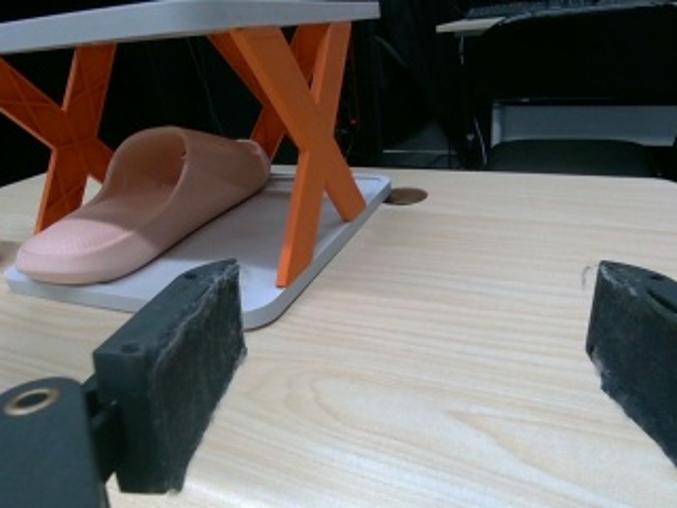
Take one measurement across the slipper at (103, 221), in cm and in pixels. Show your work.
Actual size ≈ 19.9 cm
Opposite edges: (24, 274), (229, 140)
Size in the image = √((229 − 24)² + (274 − 140)²) = 245 px
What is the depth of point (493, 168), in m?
1.148
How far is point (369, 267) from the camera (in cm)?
33.3
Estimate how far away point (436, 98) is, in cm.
218.6
